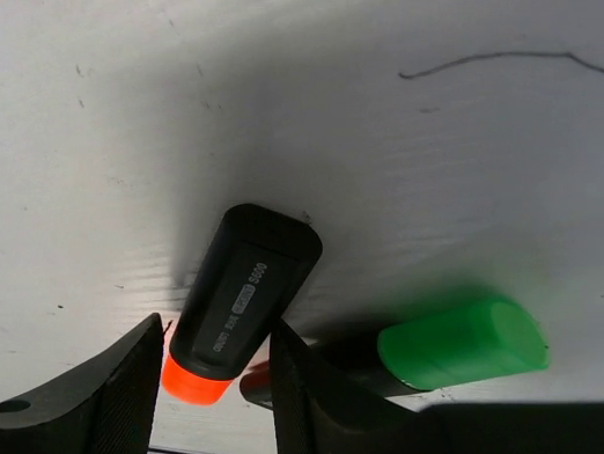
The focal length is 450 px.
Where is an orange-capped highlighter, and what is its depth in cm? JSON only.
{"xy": [264, 251], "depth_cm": 10.4}
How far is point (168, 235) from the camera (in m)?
0.122
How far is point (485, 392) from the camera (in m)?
0.154
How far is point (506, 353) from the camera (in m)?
0.103
